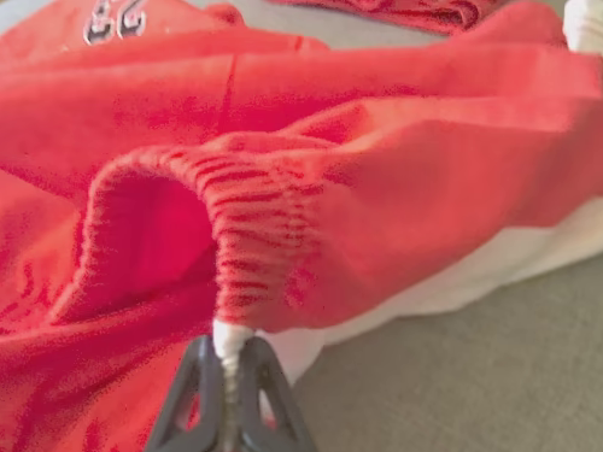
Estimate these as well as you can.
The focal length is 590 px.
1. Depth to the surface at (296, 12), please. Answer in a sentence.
Seen from the camera, the surface at (296, 12) lies at a depth of 0.319 m.
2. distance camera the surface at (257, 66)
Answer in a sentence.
Relative to the camera, the surface at (257, 66) sits at a depth of 0.192 m.
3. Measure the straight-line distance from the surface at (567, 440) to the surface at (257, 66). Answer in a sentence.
Going straight from the surface at (567, 440) to the surface at (257, 66) covers 0.138 m.
